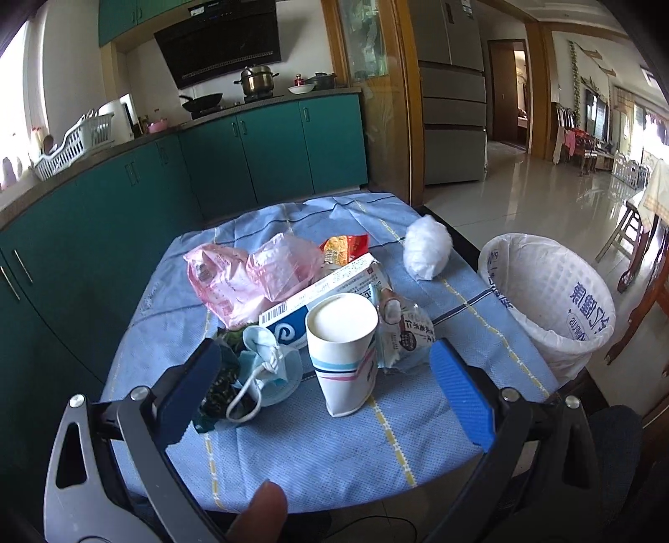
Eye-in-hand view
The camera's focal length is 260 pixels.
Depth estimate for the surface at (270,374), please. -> 19.4 cm.
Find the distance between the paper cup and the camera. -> 16.6 cm.
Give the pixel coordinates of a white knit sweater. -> No white knit sweater in view.
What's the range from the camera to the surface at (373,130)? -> 152.3 cm.
